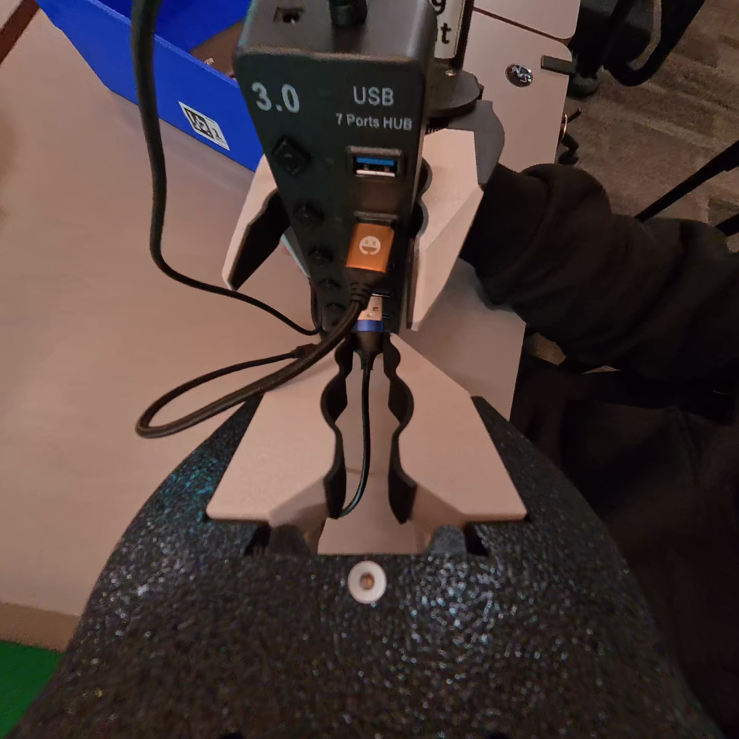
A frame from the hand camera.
Depth reading at the surface at (171, 371)?
approx. 10.8 inches
What distance is the surface at (624, 132) from the camera at?
approx. 53.9 inches
From this vantage point, how far off is the surface at (507, 211)?
approx. 9.3 inches
Say the depth of the surface at (477, 289).
approx. 12.8 inches
